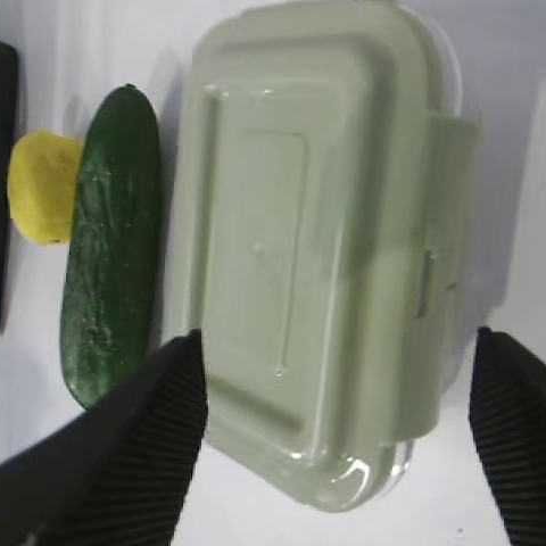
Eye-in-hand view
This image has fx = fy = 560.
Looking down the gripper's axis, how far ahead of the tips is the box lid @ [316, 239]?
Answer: 4.2 centimetres
